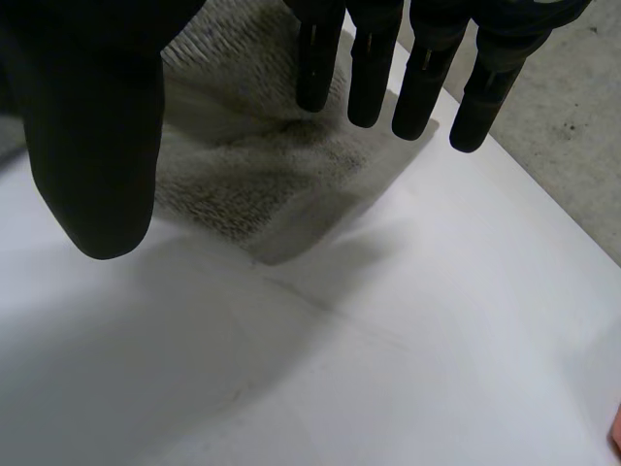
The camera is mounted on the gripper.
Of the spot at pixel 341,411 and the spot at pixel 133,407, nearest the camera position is the spot at pixel 133,407.
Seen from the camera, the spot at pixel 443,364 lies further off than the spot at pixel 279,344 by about 42 mm.
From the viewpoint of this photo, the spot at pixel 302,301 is 169 mm away.
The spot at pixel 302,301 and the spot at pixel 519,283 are 210 mm apart.
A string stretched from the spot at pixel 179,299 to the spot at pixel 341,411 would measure 74 mm.
